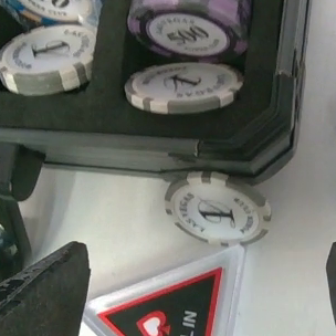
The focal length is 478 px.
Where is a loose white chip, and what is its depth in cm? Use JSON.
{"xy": [217, 209], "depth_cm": 17.3}
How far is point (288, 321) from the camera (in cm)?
18.0
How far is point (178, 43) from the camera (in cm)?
16.4
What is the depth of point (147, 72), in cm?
16.7
